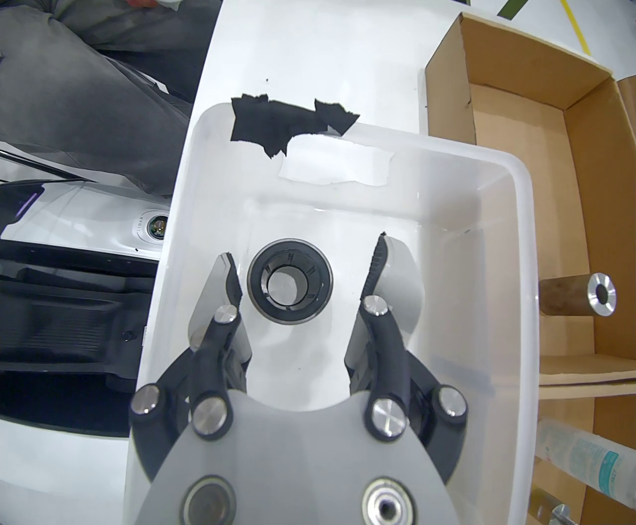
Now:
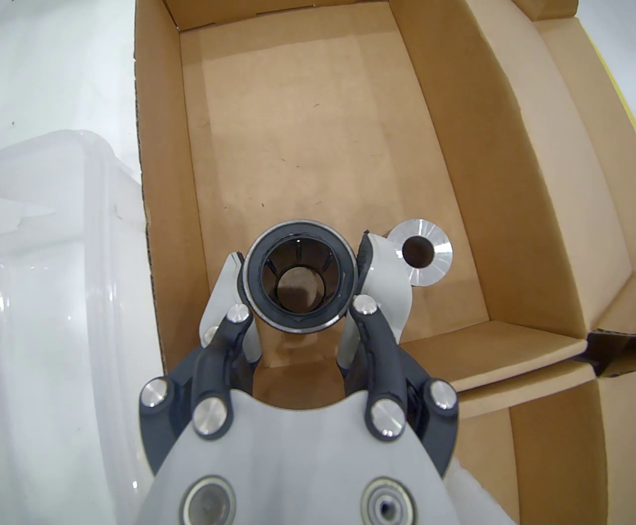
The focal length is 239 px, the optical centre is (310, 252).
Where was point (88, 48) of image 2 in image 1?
[347, 49]
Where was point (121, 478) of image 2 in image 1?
[532, 385]
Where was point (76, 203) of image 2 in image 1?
[406, 189]
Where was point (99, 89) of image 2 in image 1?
[359, 90]
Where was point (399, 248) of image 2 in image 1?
[594, 288]
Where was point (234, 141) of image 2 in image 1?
hidden
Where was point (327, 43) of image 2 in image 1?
[527, 127]
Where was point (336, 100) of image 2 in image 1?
[529, 170]
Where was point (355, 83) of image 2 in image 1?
[541, 163]
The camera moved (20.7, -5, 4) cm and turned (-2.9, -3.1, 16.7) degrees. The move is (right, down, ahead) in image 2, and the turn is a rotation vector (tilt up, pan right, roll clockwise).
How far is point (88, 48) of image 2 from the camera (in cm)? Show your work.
Match in image 1: (347, 49)
Lens distortion: too large to triangulate
Depth by eye ~ 21.2 cm
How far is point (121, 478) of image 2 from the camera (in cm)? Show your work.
Match in image 1: (532, 385)
Lens distortion: too large to triangulate
Depth by eye ~ 7.4 cm
